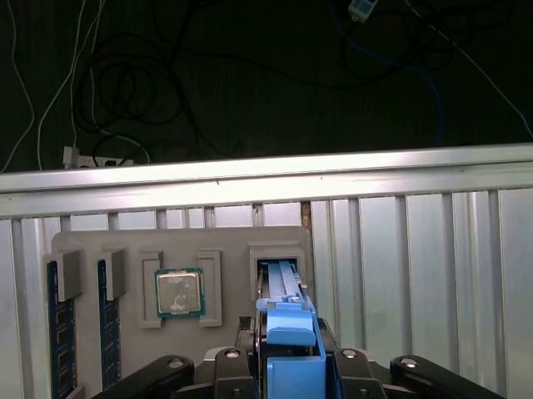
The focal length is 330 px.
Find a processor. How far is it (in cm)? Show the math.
Position in the image: (179, 293)
Edge pixels: (156, 294), (203, 291)
Size in pixels = sqrt((203 - 156)^2 + (294 - 291)^2) = 47 px
Actual size: about 3.6 cm
Distance from the camera = focal length * actual size / size in pixels = 330 * 3.6 / 47 = 25.3 cm
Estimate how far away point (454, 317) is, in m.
0.28
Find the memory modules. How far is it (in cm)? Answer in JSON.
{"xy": [55, 332], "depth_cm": 24.1}
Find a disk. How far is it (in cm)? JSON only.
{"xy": [281, 278], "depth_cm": 19.4}
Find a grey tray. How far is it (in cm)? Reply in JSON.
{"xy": [225, 243], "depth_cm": 26.5}
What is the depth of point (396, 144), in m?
1.11
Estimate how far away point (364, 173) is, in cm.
27.6
